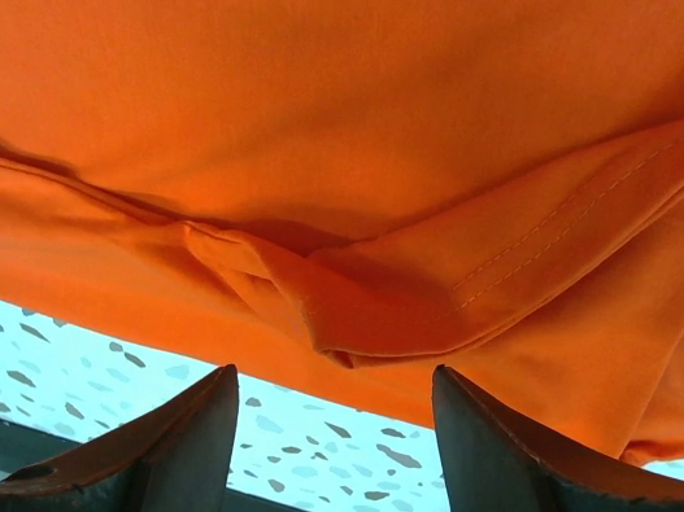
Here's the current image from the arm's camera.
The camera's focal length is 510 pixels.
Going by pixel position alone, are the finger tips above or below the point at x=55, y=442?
Above

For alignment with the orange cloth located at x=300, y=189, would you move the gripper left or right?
Left

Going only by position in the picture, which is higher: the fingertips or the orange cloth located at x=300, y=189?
The orange cloth located at x=300, y=189

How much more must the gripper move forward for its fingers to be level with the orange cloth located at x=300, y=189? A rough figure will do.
6 cm

